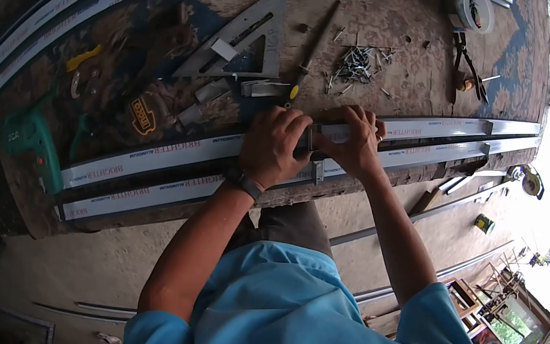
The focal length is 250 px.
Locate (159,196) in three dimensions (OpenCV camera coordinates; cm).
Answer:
(-20.7, 4.0, 41.4)

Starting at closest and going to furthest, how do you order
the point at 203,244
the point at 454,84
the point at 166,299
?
the point at 166,299, the point at 203,244, the point at 454,84

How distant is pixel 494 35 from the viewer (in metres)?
0.446

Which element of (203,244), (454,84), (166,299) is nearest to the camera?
(166,299)

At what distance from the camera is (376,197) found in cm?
38.9

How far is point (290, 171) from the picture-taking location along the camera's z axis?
0.418 meters

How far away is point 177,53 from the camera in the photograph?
364 millimetres

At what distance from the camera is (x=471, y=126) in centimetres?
53.5

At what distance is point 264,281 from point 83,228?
419 mm

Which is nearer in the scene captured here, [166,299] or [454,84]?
[166,299]

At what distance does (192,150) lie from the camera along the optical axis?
0.410 meters

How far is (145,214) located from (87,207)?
13.1cm

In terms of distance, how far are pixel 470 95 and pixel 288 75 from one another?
53.5cm

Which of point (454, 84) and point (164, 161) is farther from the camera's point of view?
point (454, 84)

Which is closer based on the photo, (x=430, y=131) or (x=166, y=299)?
(x=166, y=299)

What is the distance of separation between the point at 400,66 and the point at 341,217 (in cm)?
127.9

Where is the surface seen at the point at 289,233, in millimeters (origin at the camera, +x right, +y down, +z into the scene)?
(29, 131, 528)

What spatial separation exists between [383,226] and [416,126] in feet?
0.868

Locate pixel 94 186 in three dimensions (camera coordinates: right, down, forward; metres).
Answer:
(-0.366, 0.023, 0.409)

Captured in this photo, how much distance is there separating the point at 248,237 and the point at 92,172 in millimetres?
343

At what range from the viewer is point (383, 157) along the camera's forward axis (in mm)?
498

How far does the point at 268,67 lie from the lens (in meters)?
0.399

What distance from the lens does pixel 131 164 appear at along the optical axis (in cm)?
39.1
